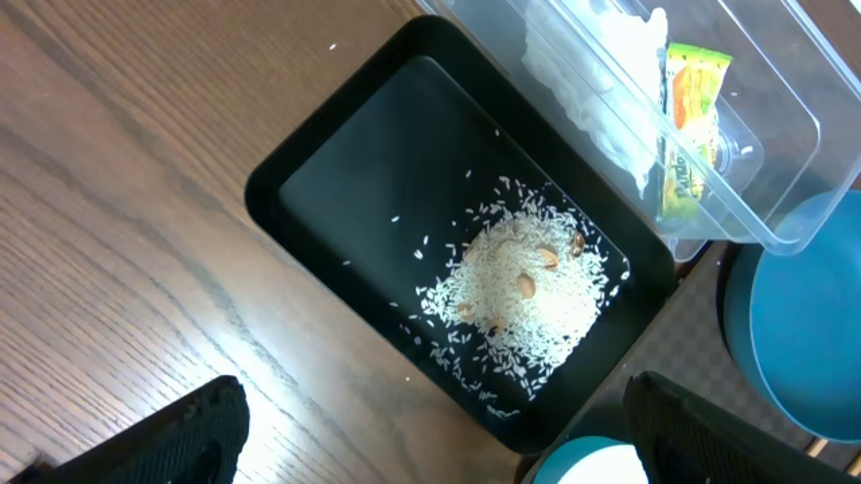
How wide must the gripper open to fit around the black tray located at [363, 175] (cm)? 19.4 cm
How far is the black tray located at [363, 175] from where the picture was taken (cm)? 32.1 cm
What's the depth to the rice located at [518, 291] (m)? 0.340 m
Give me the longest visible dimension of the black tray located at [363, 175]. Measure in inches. 11.1 in
